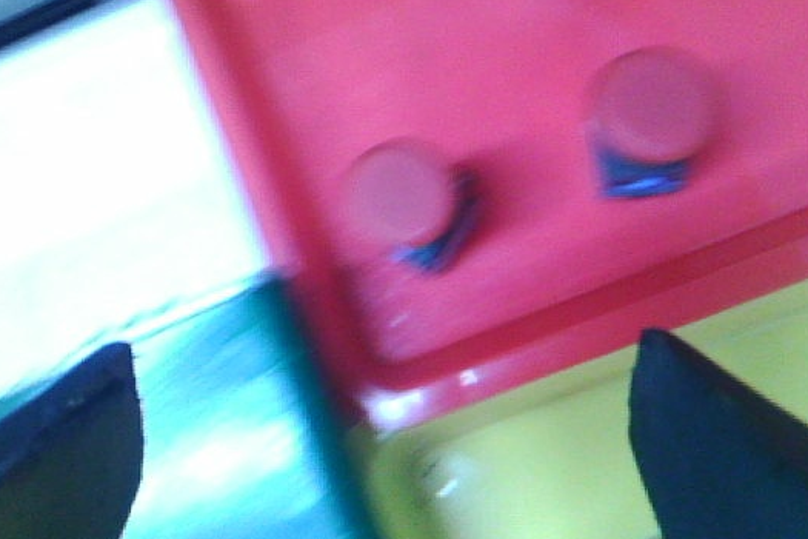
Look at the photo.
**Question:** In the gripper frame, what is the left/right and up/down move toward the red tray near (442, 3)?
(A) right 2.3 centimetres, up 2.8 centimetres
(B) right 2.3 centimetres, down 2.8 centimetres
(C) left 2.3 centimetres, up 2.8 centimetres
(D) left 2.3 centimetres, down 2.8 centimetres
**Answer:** A

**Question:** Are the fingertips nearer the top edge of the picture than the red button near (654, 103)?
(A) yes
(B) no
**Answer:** B

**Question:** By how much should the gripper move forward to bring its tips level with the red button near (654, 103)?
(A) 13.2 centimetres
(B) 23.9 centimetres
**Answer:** A

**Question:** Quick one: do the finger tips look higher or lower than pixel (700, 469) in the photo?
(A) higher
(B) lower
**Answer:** A

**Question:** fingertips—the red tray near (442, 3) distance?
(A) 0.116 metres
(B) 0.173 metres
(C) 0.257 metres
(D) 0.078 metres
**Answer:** C

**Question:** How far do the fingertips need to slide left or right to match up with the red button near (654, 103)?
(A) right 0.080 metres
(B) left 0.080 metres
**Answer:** A

